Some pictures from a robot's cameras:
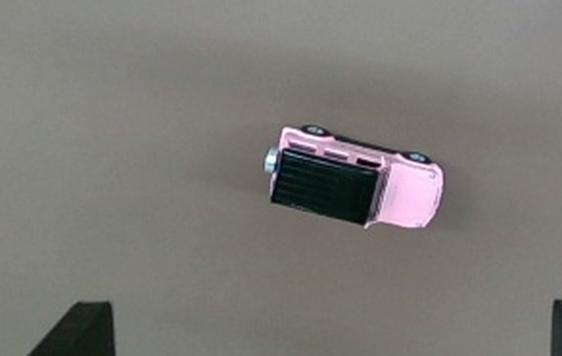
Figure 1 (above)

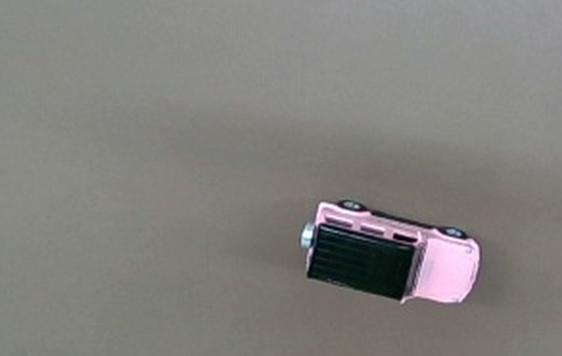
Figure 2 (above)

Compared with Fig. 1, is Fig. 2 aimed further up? Yes
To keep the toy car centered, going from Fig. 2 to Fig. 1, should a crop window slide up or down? Up
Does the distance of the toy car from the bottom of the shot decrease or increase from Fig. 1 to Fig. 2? Decrease
